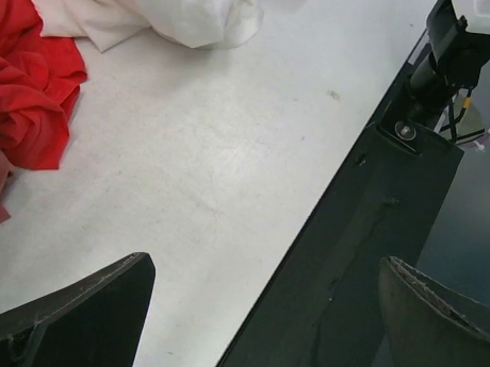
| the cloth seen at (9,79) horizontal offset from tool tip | 24.7 centimetres to the left |
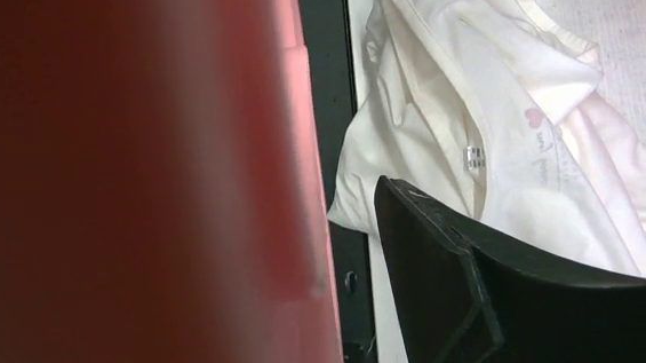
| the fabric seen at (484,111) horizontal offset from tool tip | 14.1 centimetres to the right |
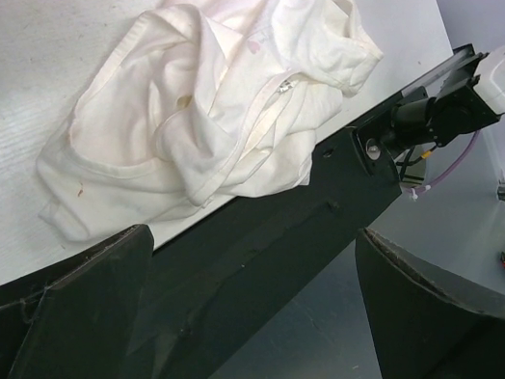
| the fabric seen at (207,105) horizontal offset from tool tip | 3.8 centimetres to the left |
